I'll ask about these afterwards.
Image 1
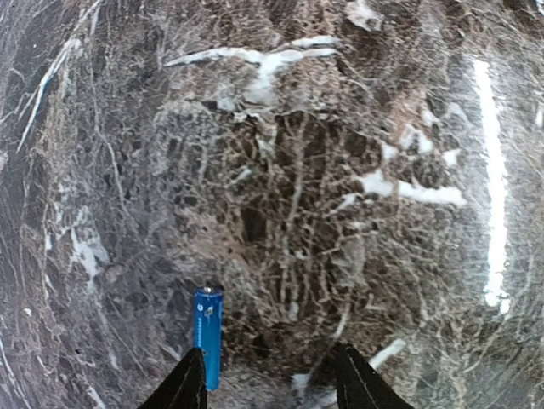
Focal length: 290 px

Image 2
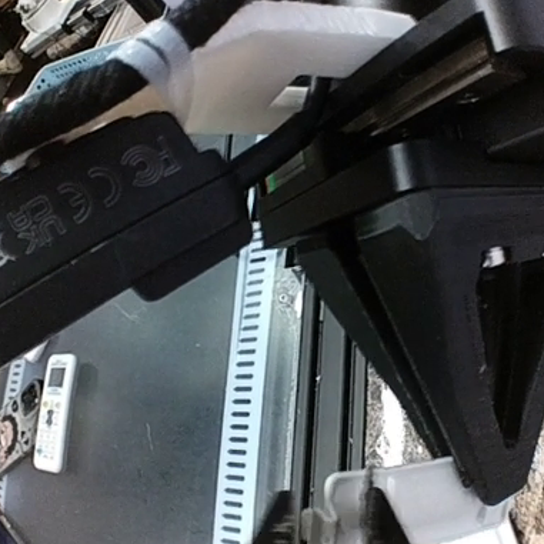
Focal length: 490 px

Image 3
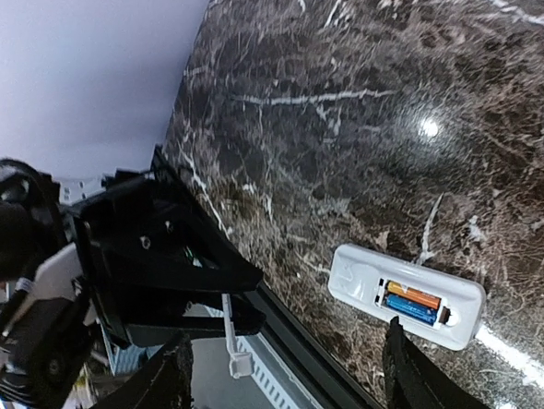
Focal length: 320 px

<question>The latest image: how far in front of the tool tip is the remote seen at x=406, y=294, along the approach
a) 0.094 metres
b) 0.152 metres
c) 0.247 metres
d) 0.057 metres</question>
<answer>a)</answer>
